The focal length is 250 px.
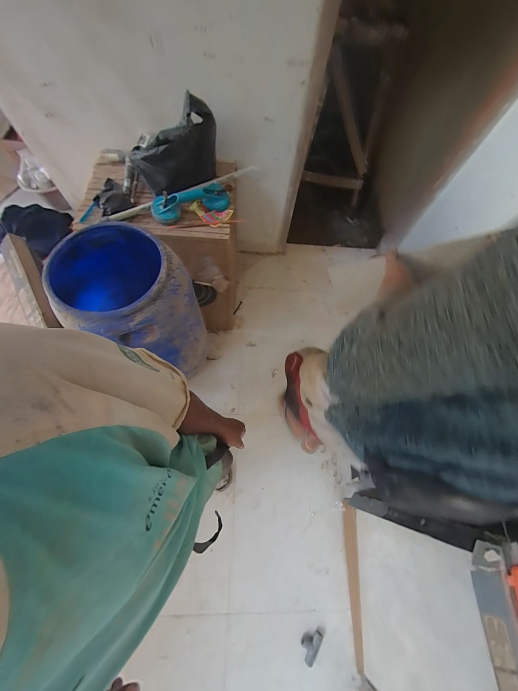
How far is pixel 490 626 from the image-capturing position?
0.62m

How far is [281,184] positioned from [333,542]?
1765 millimetres

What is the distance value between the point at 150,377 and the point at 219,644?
1369 mm

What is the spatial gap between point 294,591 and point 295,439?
0.62m

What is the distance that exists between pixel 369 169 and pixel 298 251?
739 millimetres

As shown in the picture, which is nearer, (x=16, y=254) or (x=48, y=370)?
(x=48, y=370)

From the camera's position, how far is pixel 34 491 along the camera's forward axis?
144mm

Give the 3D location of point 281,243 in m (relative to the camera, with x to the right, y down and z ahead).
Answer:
(0.153, -0.696, 1.700)

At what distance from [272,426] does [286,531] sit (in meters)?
0.48

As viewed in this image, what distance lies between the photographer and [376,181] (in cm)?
179.1

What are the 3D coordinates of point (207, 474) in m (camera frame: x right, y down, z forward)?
(-0.099, 0.249, 0.483)

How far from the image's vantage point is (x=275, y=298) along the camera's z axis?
170.4 centimetres

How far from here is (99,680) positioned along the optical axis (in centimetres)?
23.4

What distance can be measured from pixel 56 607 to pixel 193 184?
1.27 meters

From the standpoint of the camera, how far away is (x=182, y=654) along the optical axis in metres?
0.97

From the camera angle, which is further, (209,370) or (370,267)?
(370,267)

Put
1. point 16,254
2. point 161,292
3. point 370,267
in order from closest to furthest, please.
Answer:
point 161,292
point 16,254
point 370,267

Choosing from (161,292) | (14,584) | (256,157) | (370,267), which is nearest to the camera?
(14,584)

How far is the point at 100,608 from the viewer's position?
185 mm

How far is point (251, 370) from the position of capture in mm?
1431

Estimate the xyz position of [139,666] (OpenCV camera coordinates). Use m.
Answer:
(-0.449, 1.209, 0.940)

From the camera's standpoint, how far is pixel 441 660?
75.8cm

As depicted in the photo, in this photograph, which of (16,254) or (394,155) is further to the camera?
(394,155)
